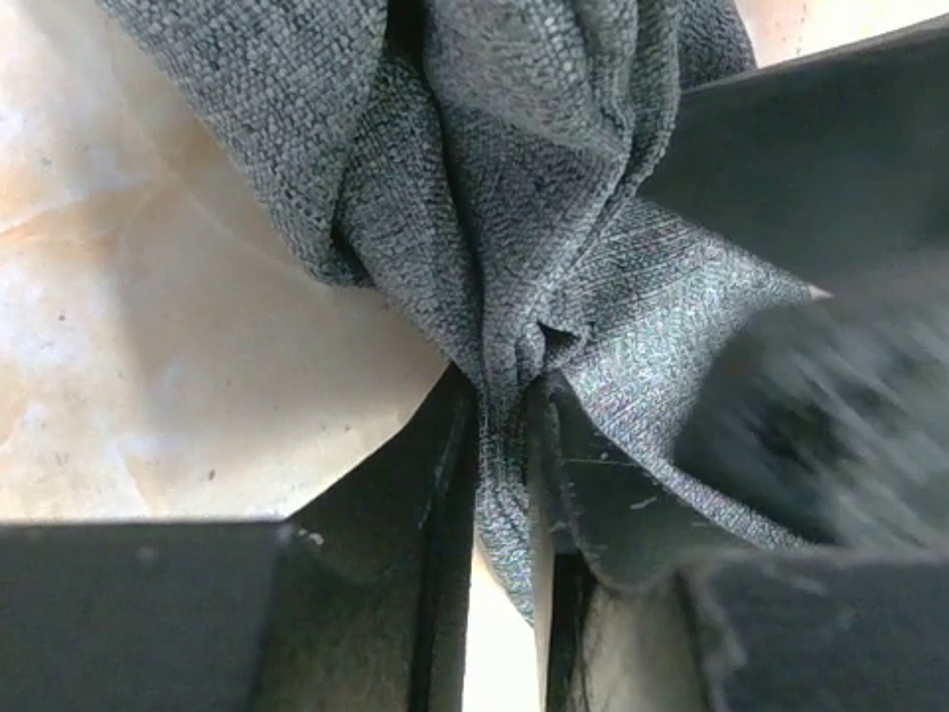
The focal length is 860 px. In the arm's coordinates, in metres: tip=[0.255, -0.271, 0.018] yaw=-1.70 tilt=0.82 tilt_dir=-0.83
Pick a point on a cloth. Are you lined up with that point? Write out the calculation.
Cloth: pixel (513, 22)
Going straight down, the gripper lands at: (475, 365)
Gap right in the image ≈ -0.020 m, after correcting for the viewing angle (in raw pixels, the point is right of the landing spot)
Gap up in the image ≈ 0.060 m
Image right, in the arm's axes = (cos(yaw), sin(yaw)) = (cos(-1.70), sin(-1.70)) = (-0.129, -0.992)
Image up, in the arm's axes = (-sin(yaw), cos(yaw)) = (0.992, -0.129)
Move = gap right * image right + gap up * image up = -0.020 * (-0.129, -0.992) + 0.060 * (0.992, -0.129) = (0.062, 0.012) m
Target = tip + move = (0.255, -0.271) + (0.062, 0.012) = (0.317, -0.259) m
Distance to move = sqrt(0.062^2 + 0.012^2) = 0.063 m
Lined up (within 0.02 m)? 0.063 >= 0.02, so no
